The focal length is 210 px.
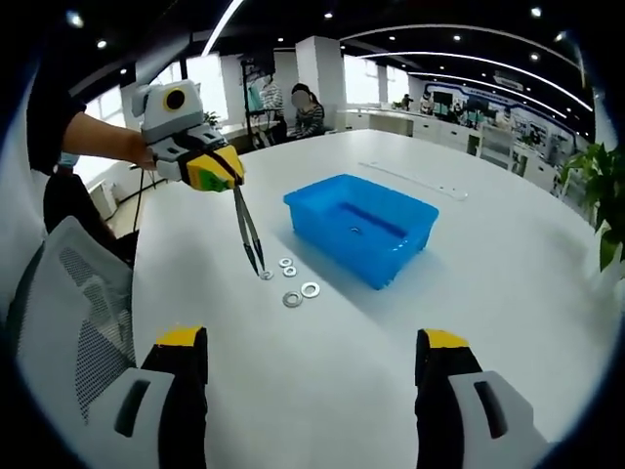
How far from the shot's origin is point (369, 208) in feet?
0.99

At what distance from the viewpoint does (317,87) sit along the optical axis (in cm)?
333.1

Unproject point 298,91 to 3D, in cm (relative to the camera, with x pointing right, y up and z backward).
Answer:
(-16.9, 160.9, -183.6)

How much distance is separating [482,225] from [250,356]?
38.7 cm

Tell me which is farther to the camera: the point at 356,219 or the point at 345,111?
the point at 345,111

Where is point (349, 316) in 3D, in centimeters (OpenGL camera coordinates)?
(3.2, -7.1, -17.7)

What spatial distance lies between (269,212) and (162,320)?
0.24 m

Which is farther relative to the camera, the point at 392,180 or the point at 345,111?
the point at 345,111

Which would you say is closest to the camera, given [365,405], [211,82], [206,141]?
[365,405]

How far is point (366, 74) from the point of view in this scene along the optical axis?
4.13 metres

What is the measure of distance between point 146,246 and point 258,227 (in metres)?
0.23

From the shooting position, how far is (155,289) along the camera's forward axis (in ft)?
0.69

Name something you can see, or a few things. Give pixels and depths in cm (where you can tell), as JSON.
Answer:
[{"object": "washers", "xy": [311, 288], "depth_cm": 20.7}, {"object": "tweezers", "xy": [248, 234]}]

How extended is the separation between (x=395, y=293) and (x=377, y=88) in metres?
6.31

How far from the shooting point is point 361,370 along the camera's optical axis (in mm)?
134

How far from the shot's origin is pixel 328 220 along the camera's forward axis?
0.21m

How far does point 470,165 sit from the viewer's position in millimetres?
551

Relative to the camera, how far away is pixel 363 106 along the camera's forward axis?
179.30 inches
